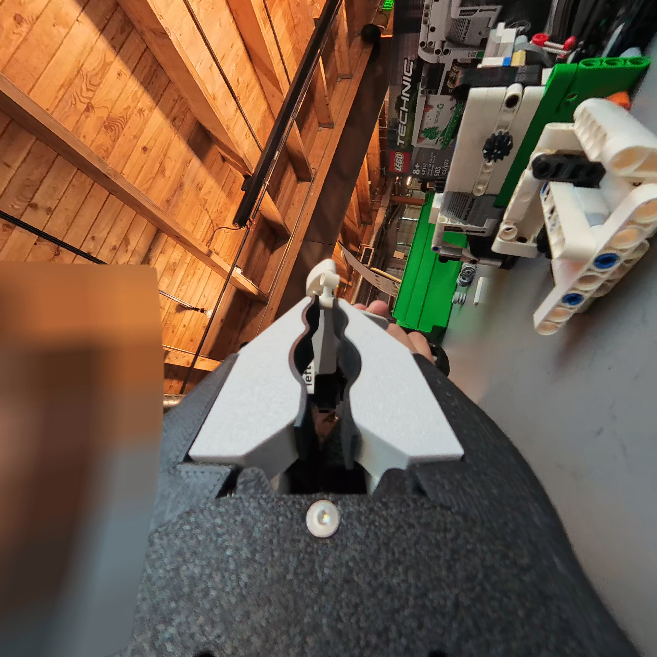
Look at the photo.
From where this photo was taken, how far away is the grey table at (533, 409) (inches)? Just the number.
5.1
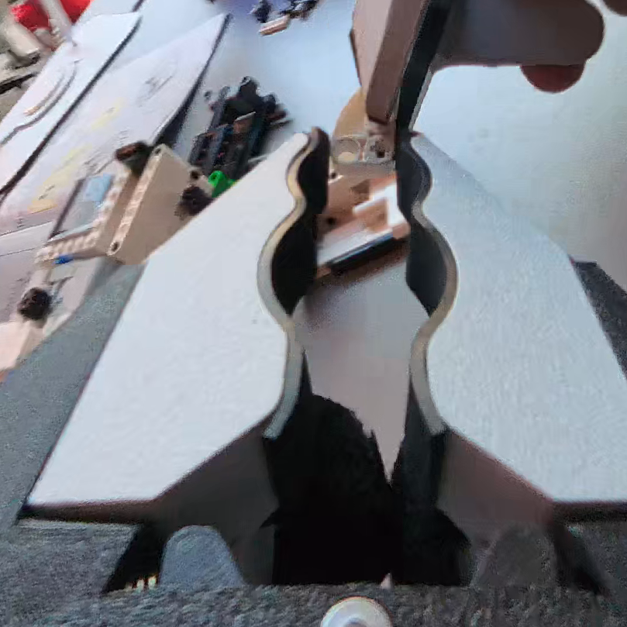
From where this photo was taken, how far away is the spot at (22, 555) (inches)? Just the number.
2.6
